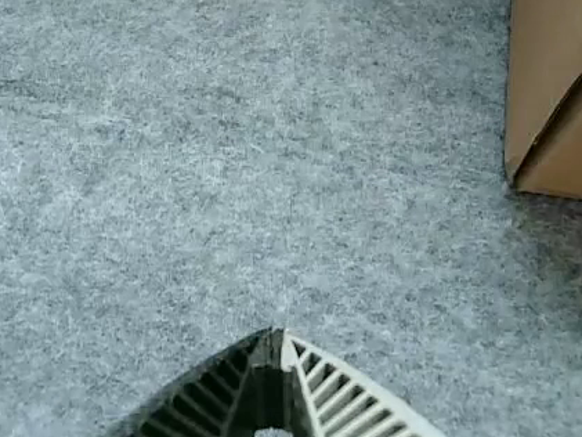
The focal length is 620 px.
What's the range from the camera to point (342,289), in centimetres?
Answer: 17.1 cm
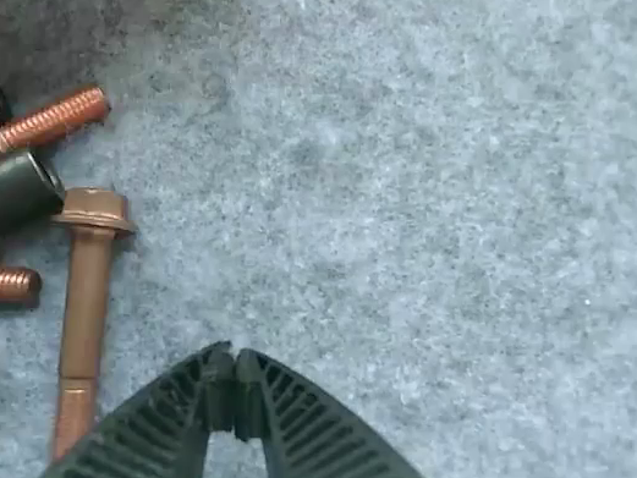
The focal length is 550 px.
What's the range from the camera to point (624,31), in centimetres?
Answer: 14.9 cm
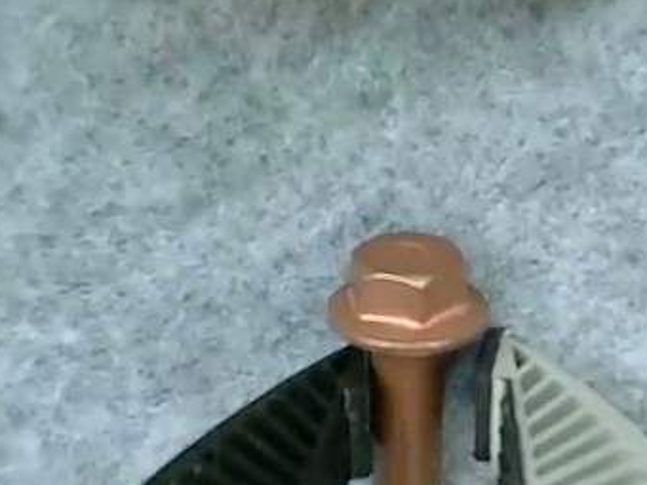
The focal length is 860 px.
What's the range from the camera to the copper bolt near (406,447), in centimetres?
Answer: 11.2 cm
